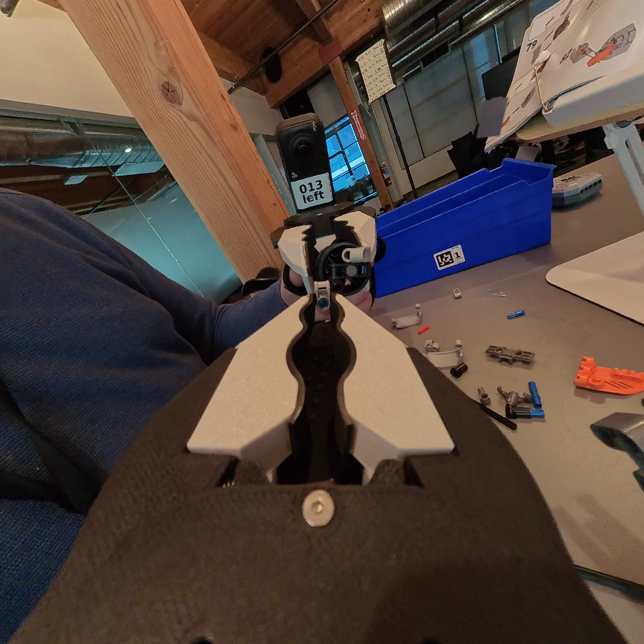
Along the viewing direction, how far away is the spot at (450, 403)?
(A) 7.5 centimeters
(B) 4.5 centimeters
Answer: (A) 7.5 centimeters
The spot at (245, 61) — depth?
(A) 146.9 centimeters
(B) 239.8 centimeters
(C) 391.6 centimeters
(D) 90.0 centimeters
Answer: (C) 391.6 centimeters
What depth would a depth sensor at the camera report for the spot at (612, 547)?
(A) 28.6 centimeters
(B) 13.4 centimeters
Answer: (B) 13.4 centimeters
How far do you reckon the spot at (450, 403) is from the spot at (612, 547)?
(A) 9.1 centimeters
(B) 25.7 centimeters
(C) 15.3 centimeters
Answer: (C) 15.3 centimeters
